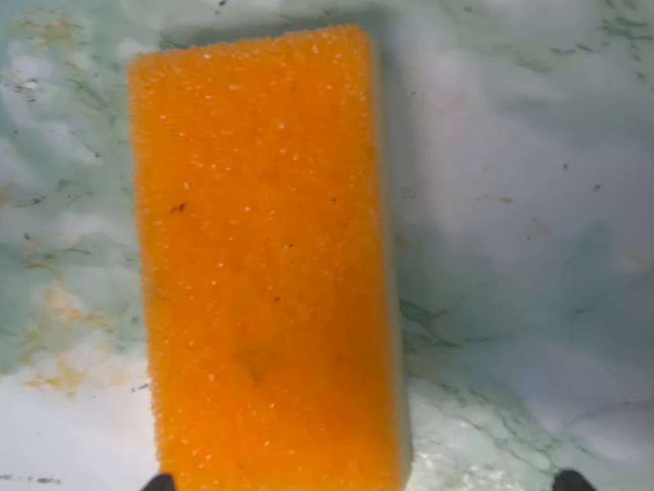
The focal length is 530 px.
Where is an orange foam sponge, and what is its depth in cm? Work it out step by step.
Position in the image: (254, 118)
Edge pixels: (143, 285), (390, 263)
Size in pixels = sqrt((390 - 143)**2 + (285 - 263)**2) = 248 px
Physical size ~ 6.9 cm
Distance = focal length * physical size / size in pixels = 530 * 6.9 / 248 = 14.7 cm
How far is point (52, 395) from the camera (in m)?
0.17
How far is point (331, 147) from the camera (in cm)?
13.8
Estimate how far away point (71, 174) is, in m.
0.17
